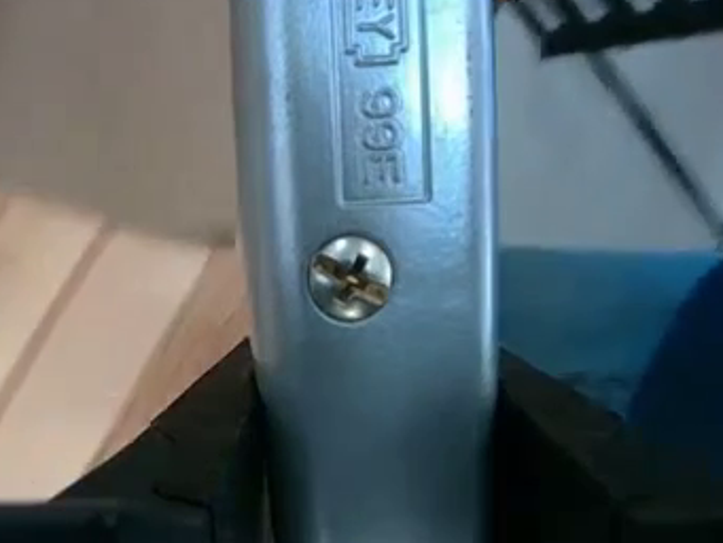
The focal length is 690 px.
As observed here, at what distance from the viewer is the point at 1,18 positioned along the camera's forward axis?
0.218 metres

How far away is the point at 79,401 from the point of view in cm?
24.9

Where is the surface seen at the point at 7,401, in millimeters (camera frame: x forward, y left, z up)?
(233, 125, -46)

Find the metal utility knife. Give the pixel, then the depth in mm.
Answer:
(363, 230), 75 mm

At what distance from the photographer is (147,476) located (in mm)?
61

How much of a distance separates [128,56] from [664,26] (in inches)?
17.70

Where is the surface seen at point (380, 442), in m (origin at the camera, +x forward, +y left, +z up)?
(0.079, -0.002, -0.019)

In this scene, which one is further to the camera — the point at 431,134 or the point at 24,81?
the point at 24,81

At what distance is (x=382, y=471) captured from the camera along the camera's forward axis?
0.263 ft

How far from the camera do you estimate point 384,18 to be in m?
0.071

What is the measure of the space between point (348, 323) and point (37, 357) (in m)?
0.199

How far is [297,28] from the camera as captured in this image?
0.233 ft

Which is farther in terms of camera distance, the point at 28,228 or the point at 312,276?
the point at 28,228

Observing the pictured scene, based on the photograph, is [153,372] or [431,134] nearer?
[431,134]

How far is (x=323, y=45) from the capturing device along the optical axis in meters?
0.071

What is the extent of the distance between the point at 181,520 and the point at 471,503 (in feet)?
0.133

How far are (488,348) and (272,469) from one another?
29 mm

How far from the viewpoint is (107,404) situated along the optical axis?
10.08 inches
